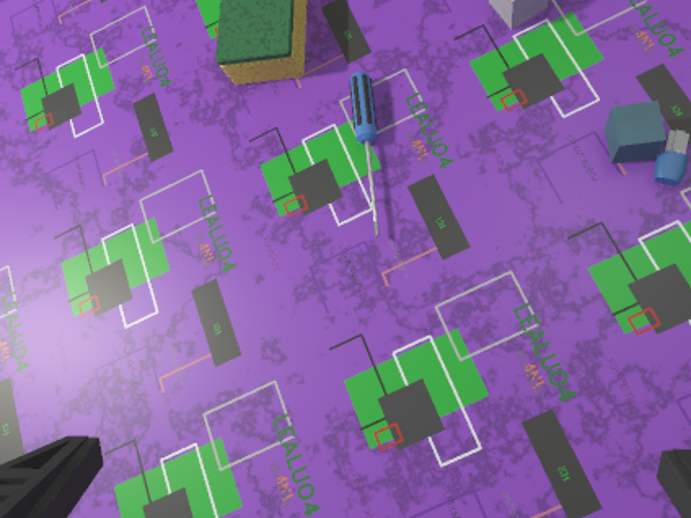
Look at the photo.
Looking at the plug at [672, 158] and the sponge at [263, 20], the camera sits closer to the plug.
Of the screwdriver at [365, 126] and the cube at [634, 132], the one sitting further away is the screwdriver.
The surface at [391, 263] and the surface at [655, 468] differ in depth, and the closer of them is the surface at [655, 468].
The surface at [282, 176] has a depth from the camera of 41.6 cm.
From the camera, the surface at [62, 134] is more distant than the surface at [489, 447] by 14.4 cm.
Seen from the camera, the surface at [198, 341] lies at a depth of 40.1 cm.
